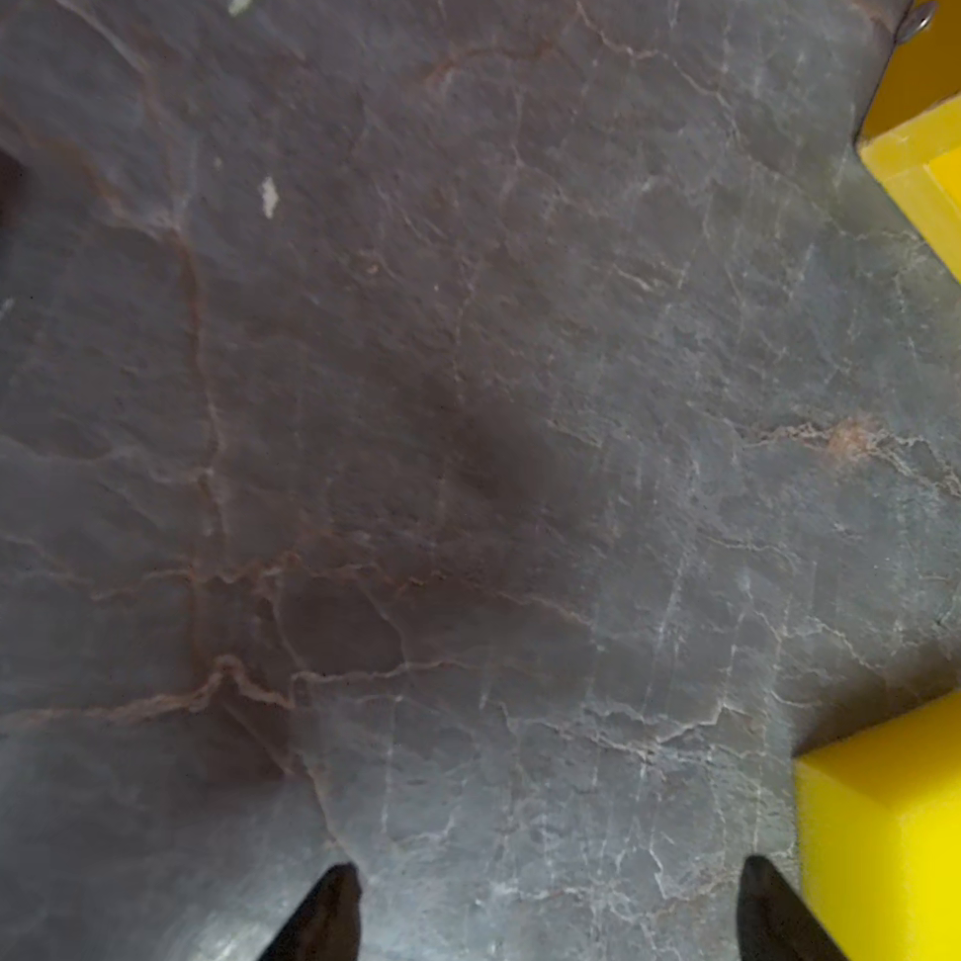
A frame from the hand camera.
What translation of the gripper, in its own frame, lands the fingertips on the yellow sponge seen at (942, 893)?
Right by 8.9cm, then down by 4.9cm, then forward by 3.5cm
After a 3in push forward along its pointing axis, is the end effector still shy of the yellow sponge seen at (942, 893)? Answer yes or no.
No
